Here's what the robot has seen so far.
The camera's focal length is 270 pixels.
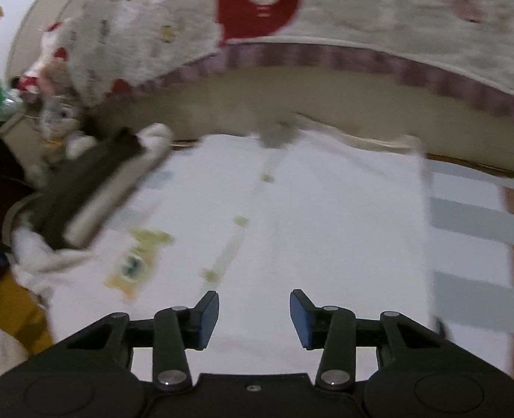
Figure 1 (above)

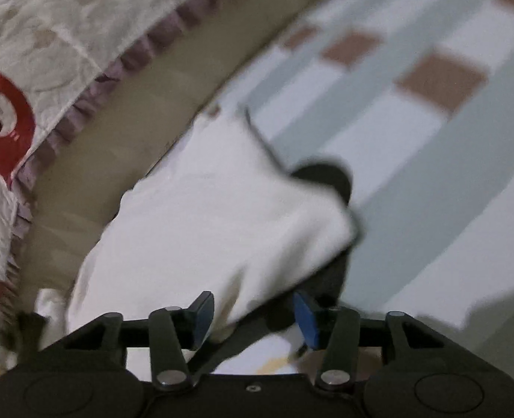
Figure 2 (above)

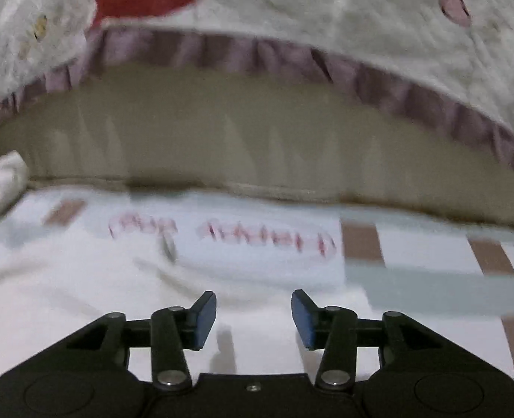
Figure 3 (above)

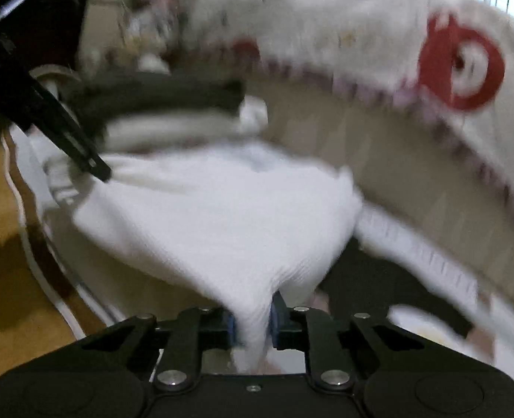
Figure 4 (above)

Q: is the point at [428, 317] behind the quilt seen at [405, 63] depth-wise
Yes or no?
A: no
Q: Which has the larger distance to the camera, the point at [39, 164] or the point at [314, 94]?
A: point at [314, 94]
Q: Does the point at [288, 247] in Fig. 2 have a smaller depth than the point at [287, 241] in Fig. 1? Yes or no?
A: yes
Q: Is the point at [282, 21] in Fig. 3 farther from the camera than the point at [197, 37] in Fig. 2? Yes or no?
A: no
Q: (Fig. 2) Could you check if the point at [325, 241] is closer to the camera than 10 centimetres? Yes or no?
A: no
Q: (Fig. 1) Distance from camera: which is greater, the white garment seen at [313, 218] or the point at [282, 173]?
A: point at [282, 173]
